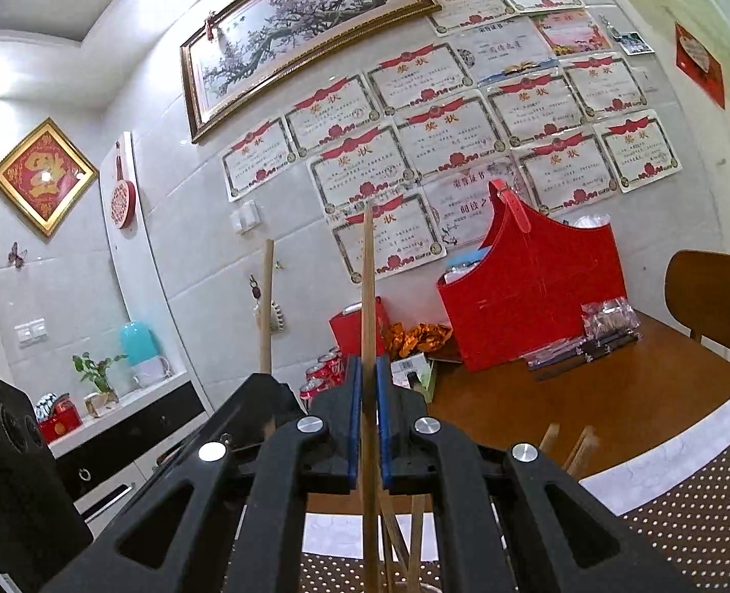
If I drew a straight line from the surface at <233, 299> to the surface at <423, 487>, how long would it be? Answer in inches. About 42.8 in
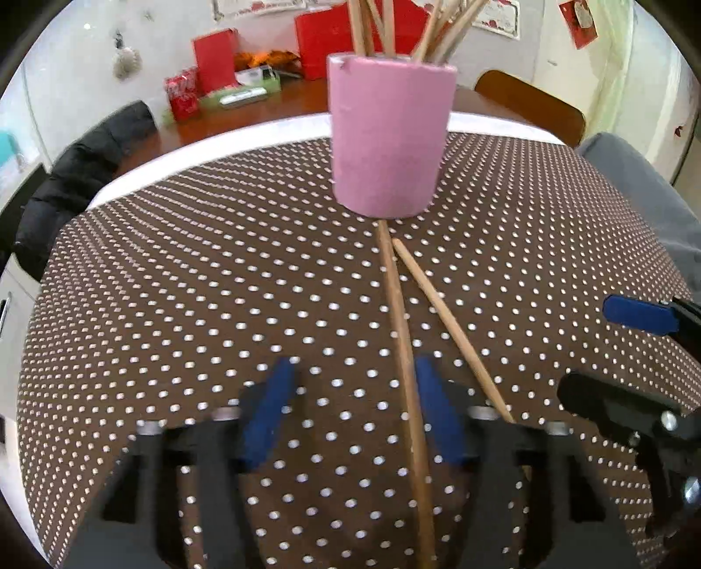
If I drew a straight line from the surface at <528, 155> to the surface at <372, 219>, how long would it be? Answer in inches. About 10.9 in
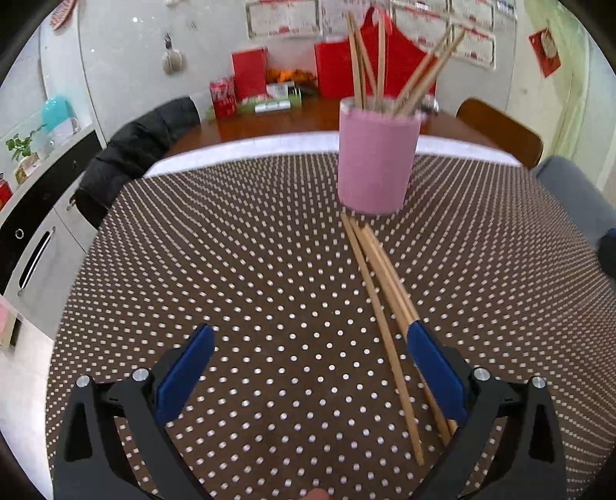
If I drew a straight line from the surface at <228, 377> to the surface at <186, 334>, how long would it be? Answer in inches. About 2.1 in
